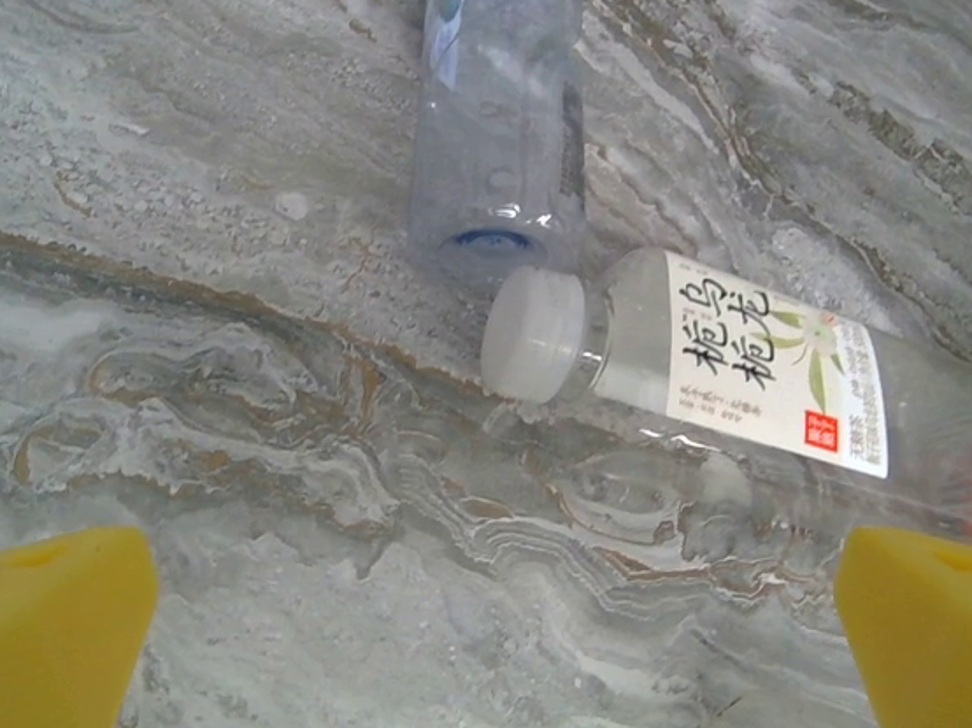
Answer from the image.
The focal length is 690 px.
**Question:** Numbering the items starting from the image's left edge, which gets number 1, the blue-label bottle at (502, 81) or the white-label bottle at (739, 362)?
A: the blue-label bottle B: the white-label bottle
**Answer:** A

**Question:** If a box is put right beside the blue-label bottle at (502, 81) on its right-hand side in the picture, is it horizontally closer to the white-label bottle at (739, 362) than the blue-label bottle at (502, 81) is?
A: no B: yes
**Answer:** B

